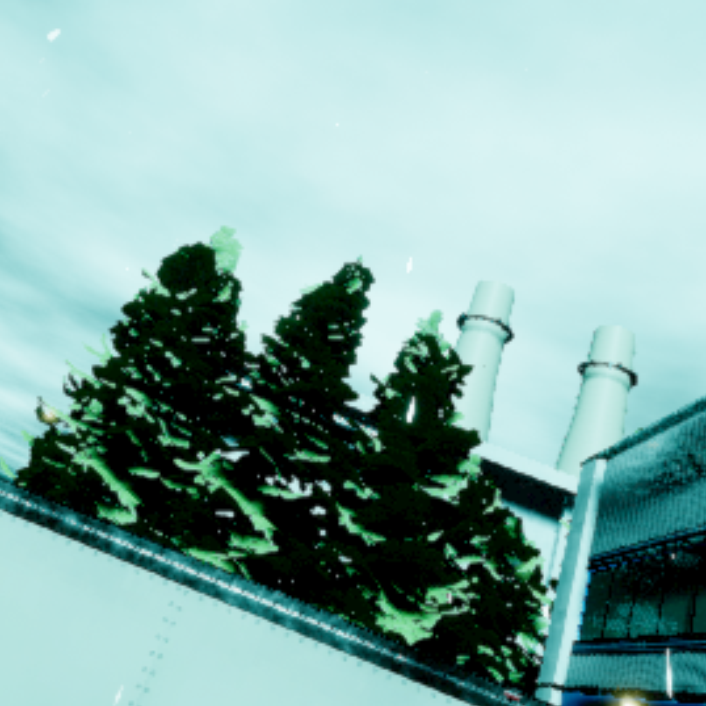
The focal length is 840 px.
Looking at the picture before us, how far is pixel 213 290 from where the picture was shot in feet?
84.2

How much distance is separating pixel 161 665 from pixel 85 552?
94 centimetres

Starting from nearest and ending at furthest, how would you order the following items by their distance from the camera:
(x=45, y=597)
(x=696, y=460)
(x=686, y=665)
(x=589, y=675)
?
(x=45, y=597), (x=686, y=665), (x=696, y=460), (x=589, y=675)

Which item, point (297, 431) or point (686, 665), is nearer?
point (686, 665)

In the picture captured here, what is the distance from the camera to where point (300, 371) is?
2259cm

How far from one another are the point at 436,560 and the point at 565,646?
681 centimetres

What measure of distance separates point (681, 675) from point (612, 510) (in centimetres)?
509

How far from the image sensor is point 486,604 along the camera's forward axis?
26.1 meters

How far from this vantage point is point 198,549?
20.0m

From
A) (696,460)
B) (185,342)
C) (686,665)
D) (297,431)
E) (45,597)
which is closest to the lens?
(45,597)

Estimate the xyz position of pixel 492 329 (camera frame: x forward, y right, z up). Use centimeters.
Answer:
(5060, 799, 171)

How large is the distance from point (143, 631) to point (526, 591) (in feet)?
73.1

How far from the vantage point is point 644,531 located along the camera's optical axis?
17352mm

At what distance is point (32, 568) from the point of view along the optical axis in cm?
612

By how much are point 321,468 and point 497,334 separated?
3078cm

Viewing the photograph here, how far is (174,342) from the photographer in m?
24.9

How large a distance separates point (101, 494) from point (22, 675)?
17.7m

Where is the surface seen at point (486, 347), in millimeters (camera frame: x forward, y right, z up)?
(50096, 7577, 625)

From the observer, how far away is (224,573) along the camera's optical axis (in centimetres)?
636

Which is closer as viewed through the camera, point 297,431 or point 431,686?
point 431,686

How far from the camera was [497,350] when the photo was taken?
50450 millimetres

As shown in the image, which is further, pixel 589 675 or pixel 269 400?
pixel 269 400

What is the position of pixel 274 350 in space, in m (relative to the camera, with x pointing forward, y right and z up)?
(23.54, -2.29, 0.20)
